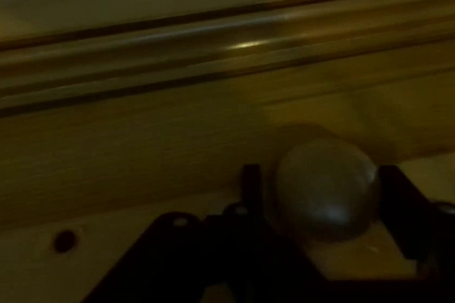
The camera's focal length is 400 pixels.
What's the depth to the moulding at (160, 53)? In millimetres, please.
203 mm.

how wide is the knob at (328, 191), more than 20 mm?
Yes.

